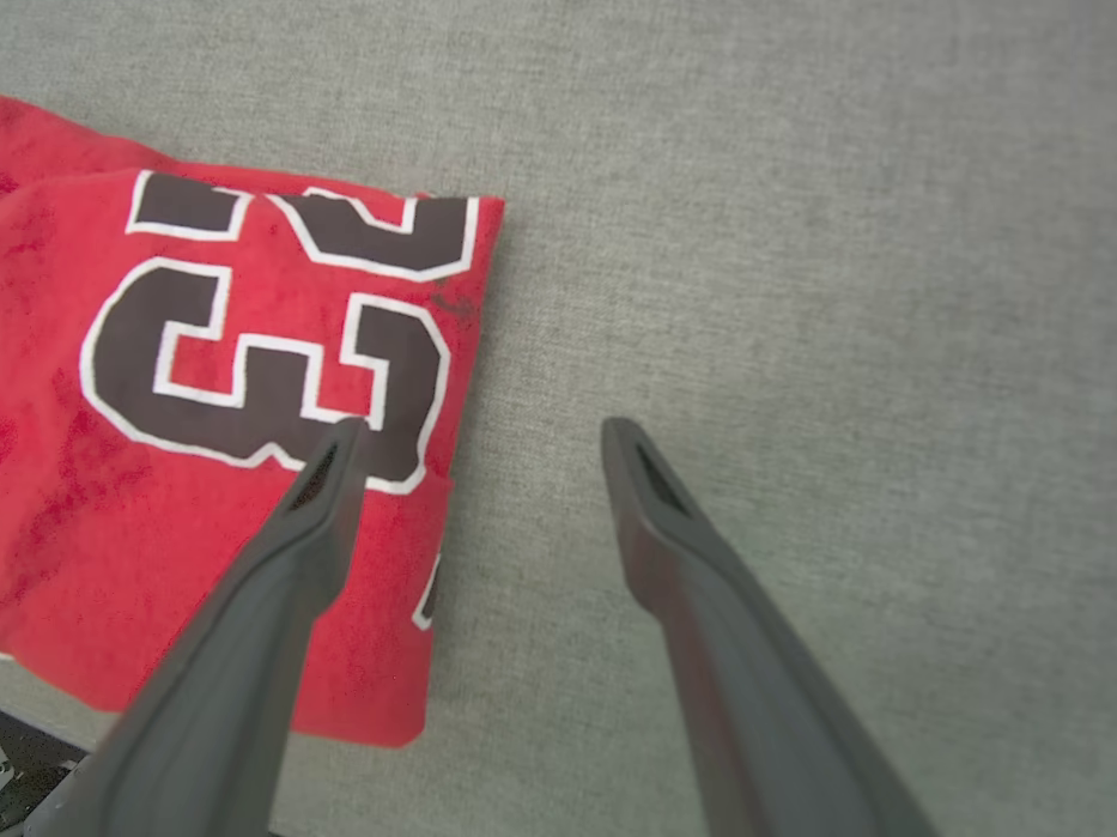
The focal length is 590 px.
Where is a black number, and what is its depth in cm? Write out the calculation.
Location: (390, 231)
Opposite edges: (296, 230), (471, 241)
Apparent size = √((471 − 296)² + (241 − 230)²) = 175 px
Physical size ≈ 4.0 cm
Depth = focal length × physical size / apparent size = 590 × 4.0 / 175 = 13.5 cm
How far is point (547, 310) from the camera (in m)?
0.157
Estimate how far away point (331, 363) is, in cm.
12.7
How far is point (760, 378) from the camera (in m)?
0.145
